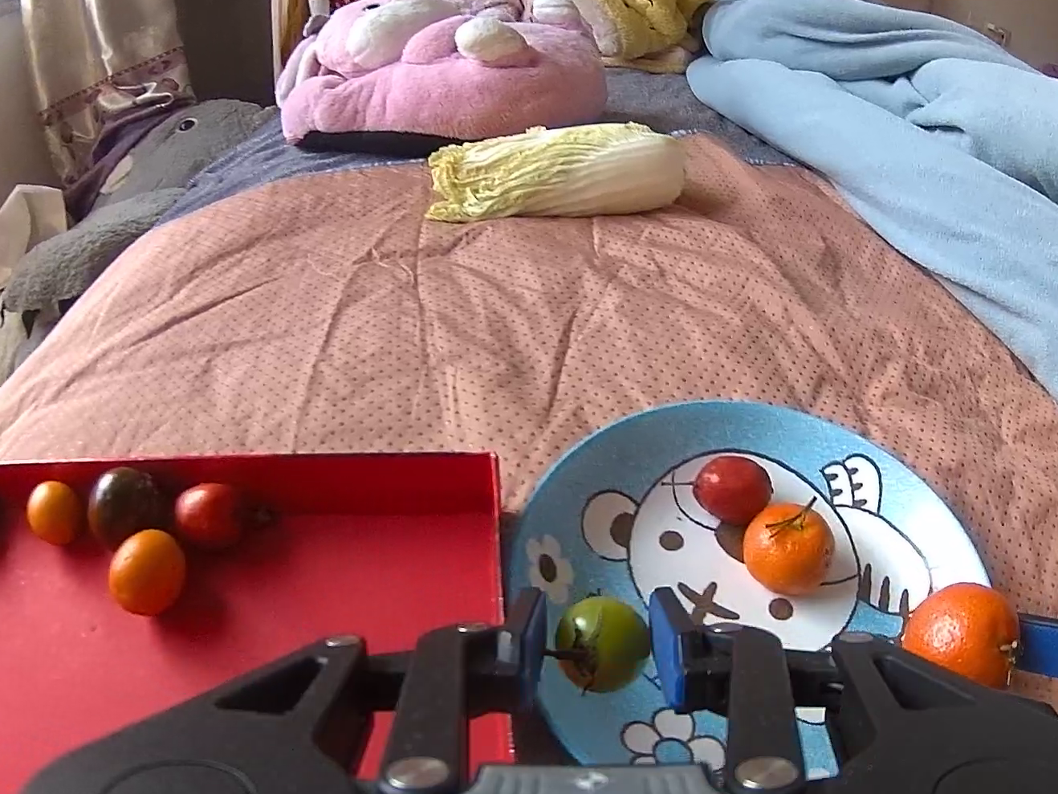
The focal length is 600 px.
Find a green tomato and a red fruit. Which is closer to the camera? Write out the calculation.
Green tomato: at (605, 641), depth ≈ 13.9 cm
Red fruit: at (734, 489), depth ≈ 24.8 cm
Compare the depths: 13.9 < 24.8
Closer: green tomato
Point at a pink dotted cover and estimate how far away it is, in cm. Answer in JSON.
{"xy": [423, 324], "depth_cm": 34.2}
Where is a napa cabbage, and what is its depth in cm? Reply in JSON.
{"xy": [555, 172], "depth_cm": 42.6}
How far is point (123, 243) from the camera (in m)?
0.619
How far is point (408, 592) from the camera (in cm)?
22.0
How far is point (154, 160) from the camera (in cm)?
85.8
